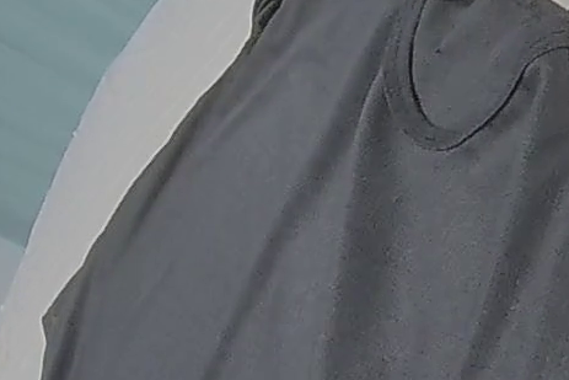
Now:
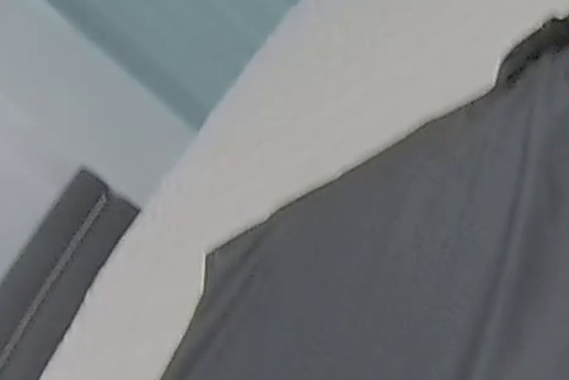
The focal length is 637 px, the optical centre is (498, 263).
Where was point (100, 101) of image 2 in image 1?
out of view
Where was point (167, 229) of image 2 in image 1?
[10, 349]
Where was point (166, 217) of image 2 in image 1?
[9, 339]
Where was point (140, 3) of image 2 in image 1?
out of view
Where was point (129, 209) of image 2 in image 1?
out of view
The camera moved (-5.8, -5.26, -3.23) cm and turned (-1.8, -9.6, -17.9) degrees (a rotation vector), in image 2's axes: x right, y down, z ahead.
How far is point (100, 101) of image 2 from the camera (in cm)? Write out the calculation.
Match in image 1: out of view, so can't triangulate
Depth by eye ≈ 236.9 cm
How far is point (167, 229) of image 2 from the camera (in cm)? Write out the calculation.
Match in image 1: (10, 349)
Lens distortion: too large to triangulate
Depth by eye ≈ 96.2 cm
